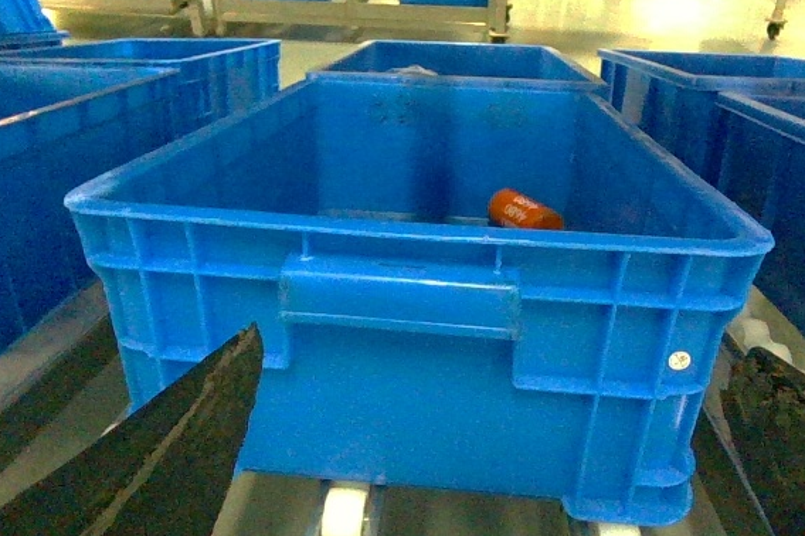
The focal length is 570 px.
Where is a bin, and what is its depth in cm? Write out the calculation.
Position in the image: (389, 253)
Endpoints: (74, 218), (742, 307)
Size in pixels = √((742 − 74)² + (307 − 218)²) = 674 px
Physical size ≈ 30.1 cm
Depth = focal length × physical size / size in pixels = 570 × 30.1 / 674 = 25.5 cm
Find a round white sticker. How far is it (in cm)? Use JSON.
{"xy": [676, 359], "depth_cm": 26.4}
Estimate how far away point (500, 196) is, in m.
0.634
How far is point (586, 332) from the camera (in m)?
0.257
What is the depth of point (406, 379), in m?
0.276
